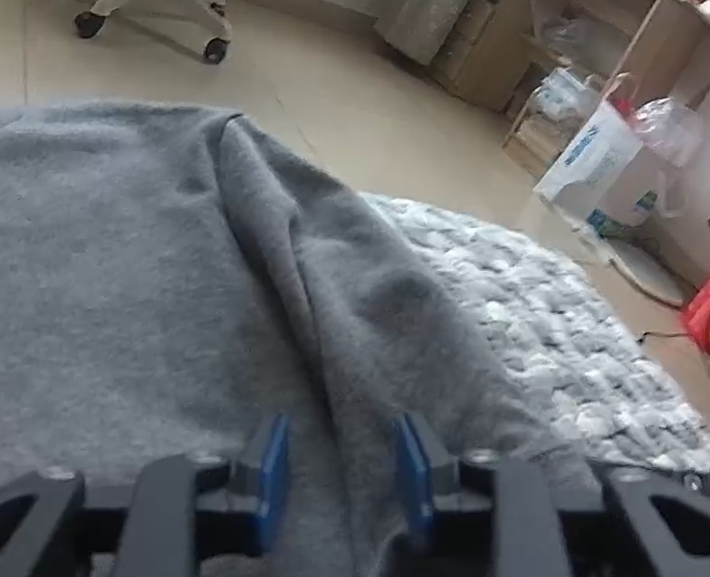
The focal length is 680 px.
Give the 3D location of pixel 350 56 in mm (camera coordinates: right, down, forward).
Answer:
(-11, -747, 2106)

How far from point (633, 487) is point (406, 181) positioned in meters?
1.451

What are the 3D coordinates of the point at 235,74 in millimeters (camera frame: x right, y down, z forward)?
(-283, -508, 1547)

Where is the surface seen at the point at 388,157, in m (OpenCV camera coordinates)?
(0.080, -0.307, 1.571)

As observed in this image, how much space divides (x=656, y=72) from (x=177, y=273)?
1.958m

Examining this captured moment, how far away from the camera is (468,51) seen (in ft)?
7.348

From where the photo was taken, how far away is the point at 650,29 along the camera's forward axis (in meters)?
1.705

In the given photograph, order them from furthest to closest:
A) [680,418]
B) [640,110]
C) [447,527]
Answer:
[640,110]
[680,418]
[447,527]

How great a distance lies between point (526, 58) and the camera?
231.2cm

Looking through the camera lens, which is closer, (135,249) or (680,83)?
(135,249)

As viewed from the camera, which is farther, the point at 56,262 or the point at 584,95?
the point at 584,95

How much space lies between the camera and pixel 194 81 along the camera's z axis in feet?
4.621

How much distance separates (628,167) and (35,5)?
1.532 meters

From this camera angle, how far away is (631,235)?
182.2 centimetres

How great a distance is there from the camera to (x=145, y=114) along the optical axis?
24.0 centimetres

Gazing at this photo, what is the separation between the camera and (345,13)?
232.3 centimetres

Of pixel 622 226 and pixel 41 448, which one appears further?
pixel 622 226

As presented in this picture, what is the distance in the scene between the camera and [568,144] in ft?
6.254

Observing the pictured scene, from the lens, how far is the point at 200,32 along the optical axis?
165.7 centimetres

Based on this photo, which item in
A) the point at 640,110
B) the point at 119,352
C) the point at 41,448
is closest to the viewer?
the point at 41,448

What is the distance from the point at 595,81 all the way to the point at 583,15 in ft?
1.360

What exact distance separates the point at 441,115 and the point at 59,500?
208.5cm

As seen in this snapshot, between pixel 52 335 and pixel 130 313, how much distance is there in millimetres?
24
